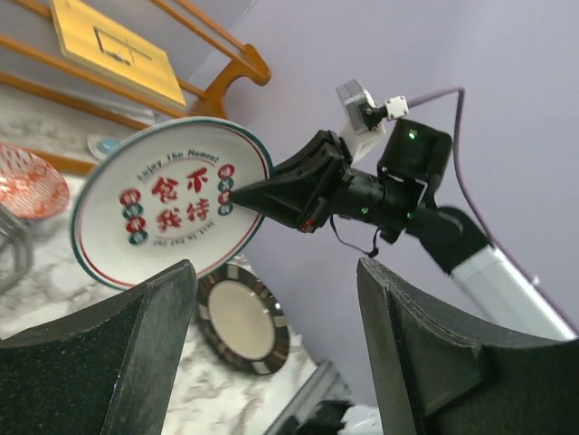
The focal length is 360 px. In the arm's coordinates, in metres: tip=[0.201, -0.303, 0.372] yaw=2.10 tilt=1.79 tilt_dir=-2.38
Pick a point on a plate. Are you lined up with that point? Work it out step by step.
Plate: at (154, 207)
Where the gripper would land if it went straight down: below the picture
Error right in the picture: about -0.033 m
Error up in the picture: about 0.176 m
Picture right, in the arm's axes = (cos(yaw), sin(yaw)) = (cos(2.10), sin(2.10)) = (-0.505, 0.863)
Picture up, in the arm's axes = (-sin(yaw), cos(yaw)) = (-0.863, -0.505)
Move = error right * picture right + error up * picture up = -0.033 * (-0.505, 0.863) + 0.176 * (-0.863, -0.505) = (-0.135, -0.117) m
Goal = tip + move = (0.201, -0.303) + (-0.135, -0.117) = (0.066, -0.420) m
Length of the move = sqrt((-0.135)^2 + (-0.117)^2) = 0.179 m
Lined up (within 0.02 m)? 0.179 >= 0.02, so no
